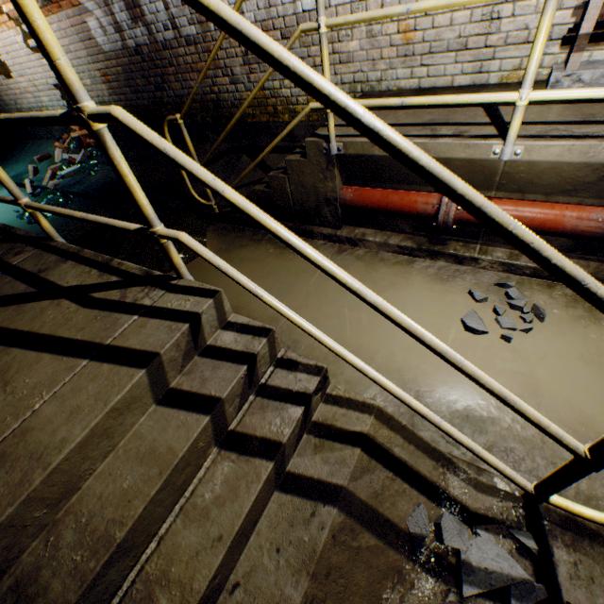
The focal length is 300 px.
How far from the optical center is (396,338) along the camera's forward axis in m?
2.23

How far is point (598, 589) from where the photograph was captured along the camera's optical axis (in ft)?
3.73

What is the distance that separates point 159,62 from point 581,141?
521 cm

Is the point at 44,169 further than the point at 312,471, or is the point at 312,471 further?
the point at 44,169

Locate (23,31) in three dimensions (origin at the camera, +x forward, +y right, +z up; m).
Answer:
(5.23, -4.83, 4.69)

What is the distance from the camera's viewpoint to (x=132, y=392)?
1117 mm

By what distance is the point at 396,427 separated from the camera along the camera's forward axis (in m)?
1.40

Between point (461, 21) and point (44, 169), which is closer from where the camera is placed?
point (461, 21)

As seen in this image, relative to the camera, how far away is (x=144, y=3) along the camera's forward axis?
12.8 feet

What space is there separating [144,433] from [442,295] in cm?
223

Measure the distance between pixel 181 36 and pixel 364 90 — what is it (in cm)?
261

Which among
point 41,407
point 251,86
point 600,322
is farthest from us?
point 251,86

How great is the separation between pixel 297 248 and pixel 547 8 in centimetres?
185

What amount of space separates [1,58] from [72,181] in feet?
10.0

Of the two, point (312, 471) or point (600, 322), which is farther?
point (600, 322)

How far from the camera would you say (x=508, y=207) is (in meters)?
2.25

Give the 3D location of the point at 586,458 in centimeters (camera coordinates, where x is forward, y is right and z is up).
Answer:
(95, 89, -49)

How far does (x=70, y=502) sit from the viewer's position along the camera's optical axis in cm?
101

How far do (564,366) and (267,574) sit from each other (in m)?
2.02

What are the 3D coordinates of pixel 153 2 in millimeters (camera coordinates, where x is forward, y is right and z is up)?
(3832, -1886, 3802)

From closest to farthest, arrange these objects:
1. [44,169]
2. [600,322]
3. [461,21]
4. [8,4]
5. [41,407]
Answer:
[41,407], [600,322], [461,21], [8,4], [44,169]

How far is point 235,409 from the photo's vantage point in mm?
1287

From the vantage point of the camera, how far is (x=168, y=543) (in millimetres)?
1029
